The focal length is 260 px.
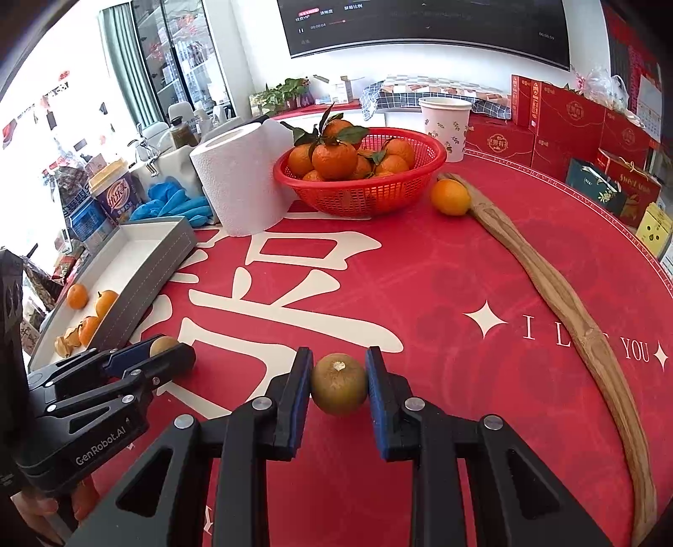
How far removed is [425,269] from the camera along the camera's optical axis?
17.8 cm

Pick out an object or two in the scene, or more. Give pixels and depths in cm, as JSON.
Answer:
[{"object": "brownish-green round fruit", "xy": [339, 389], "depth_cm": 9.7}, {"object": "loose orange", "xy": [450, 197], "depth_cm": 19.6}, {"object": "long wooden stick", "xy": [560, 295], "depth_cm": 13.1}]

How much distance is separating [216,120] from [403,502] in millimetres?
444

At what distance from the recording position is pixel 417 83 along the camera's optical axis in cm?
106.4

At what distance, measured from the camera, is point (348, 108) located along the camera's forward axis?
129.2cm

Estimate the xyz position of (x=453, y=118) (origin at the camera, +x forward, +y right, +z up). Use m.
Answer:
(0.243, 0.139, 0.205)

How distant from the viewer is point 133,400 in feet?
0.27

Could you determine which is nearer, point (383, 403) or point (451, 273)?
point (383, 403)

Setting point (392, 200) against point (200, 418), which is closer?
point (200, 418)

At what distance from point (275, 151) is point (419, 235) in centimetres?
16.1

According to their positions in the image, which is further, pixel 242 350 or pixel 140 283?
pixel 140 283

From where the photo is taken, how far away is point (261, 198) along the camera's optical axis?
22.7 cm

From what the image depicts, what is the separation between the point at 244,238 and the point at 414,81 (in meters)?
1.51

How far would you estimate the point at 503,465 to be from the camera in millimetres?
47

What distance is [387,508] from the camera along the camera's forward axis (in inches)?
3.39

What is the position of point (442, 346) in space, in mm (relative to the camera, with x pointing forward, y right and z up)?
(138, 59, -33)

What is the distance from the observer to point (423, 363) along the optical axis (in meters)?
0.13

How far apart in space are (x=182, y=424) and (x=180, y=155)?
12.49 inches
